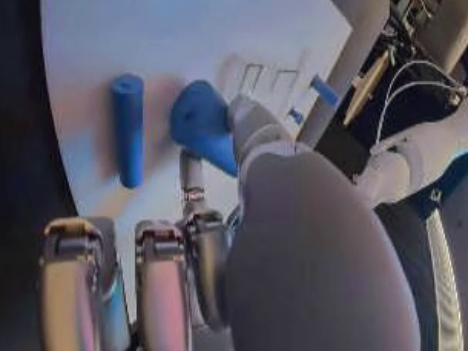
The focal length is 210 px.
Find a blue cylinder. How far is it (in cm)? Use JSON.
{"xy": [128, 92], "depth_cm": 7.4}
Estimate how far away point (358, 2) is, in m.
0.228
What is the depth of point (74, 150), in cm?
8.0
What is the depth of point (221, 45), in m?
0.116
